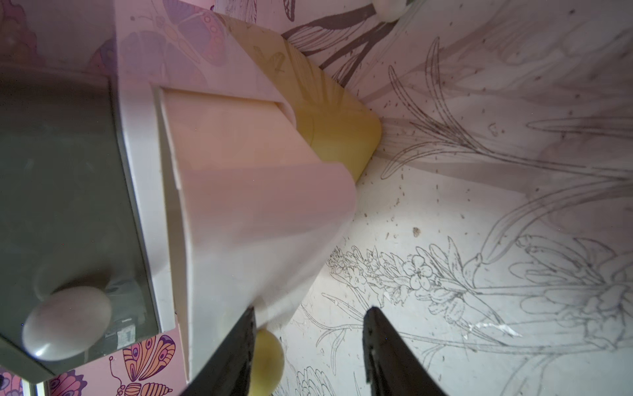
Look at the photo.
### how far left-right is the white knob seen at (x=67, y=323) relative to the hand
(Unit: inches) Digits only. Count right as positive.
-4.2

